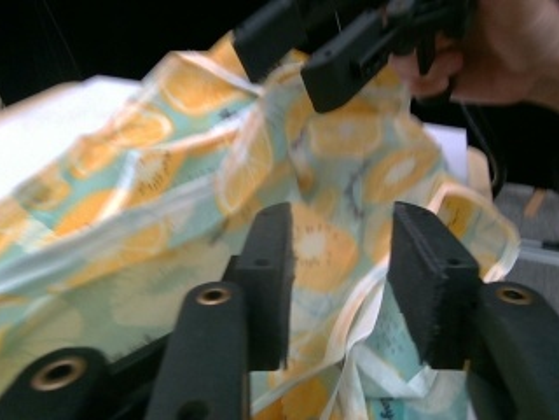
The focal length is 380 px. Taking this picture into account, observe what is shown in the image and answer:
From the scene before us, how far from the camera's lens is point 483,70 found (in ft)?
0.706

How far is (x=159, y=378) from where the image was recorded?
51 millimetres

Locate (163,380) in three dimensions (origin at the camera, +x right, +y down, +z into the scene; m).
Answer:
(-0.015, 0.022, 0.051)

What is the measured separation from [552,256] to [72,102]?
1.375 meters

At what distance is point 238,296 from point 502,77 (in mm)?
222

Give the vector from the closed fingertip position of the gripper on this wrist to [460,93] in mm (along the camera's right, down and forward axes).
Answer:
(97, -81, 120)

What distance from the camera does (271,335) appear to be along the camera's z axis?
0.244ft

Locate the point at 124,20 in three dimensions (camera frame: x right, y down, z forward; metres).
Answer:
(-0.515, -0.635, 1.301)

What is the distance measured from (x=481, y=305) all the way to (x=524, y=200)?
5.296 ft

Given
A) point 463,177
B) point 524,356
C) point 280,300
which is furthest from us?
point 463,177

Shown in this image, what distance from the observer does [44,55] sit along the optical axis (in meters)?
1.270

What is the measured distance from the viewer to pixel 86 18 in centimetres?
131.8

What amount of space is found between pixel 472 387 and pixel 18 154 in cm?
43.9

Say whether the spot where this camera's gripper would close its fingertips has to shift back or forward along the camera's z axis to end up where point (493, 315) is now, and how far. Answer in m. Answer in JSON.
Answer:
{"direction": "back", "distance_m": 0.051}

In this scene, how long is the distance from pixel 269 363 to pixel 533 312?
0.162 feet

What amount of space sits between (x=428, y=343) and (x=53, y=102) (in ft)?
1.747

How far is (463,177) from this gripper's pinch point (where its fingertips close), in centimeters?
31.5

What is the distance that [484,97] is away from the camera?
230 millimetres

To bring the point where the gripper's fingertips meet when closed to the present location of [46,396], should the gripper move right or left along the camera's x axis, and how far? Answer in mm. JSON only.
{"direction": "left", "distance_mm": 49}

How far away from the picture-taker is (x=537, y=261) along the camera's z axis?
1.173 m

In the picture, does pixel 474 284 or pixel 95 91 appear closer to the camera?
pixel 474 284

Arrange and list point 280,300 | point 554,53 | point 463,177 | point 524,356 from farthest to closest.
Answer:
1. point 463,177
2. point 554,53
3. point 280,300
4. point 524,356

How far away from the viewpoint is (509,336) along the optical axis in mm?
56

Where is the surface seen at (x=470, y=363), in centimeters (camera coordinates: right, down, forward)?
(3.8, 3.0, 7.2)

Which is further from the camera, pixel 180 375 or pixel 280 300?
pixel 280 300

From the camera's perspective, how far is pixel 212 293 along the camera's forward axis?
2.76 inches

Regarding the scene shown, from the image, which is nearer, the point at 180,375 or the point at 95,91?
the point at 180,375
